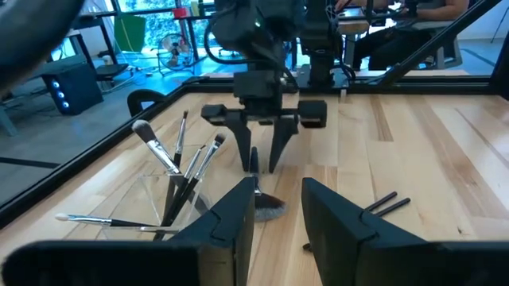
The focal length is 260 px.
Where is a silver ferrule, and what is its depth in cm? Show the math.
Pixel: (156, 147)
Opposite edges: (150, 140), (178, 173)
Apparent size = √((178 − 150)² + (173 − 140)²) = 43 px
Actual size ≈ 4.7 cm
Distance = focal length × actual size ÷ apparent size = 260 × 4.7 ÷ 43 = 28.4 cm
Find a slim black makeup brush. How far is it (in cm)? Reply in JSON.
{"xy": [269, 206], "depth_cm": 30.9}
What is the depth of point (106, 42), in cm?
400.1
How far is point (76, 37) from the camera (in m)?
3.46
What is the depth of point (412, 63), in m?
0.55
